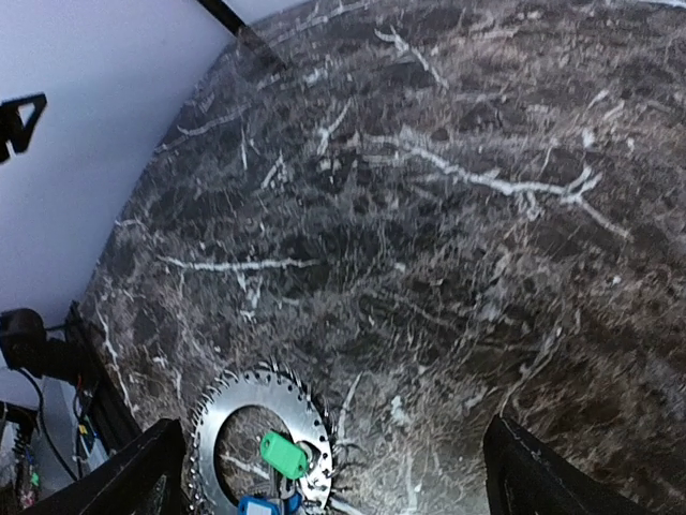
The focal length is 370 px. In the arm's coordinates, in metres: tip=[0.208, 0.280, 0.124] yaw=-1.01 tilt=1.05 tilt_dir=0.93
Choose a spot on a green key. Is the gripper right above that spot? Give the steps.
Green key: at (282, 455)
Spot straight below the gripper: (448, 437)
Offset right in the picture ≈ -0.112 m
Offset up in the picture ≈ -0.009 m
Picture right, in the arm's axes = (cos(yaw), sin(yaw)) = (cos(-1.01), sin(-1.01)) = (0.532, -0.847)
Picture up, in the arm's axes = (-sin(yaw), cos(yaw)) = (0.847, 0.532)
Move = offset right * picture right + offset up * picture up = -0.112 * (0.532, -0.847) + (-0.009) * (0.847, 0.532) = (-0.067, 0.090) m
New position = tip + move = (0.208, 0.280) + (-0.067, 0.090) = (0.141, 0.370) m
Distance to move = sqrt((-0.067)^2 + 0.090^2) = 0.112 m
Lined up (within 0.02 m)? 0.112 >= 0.02, so no
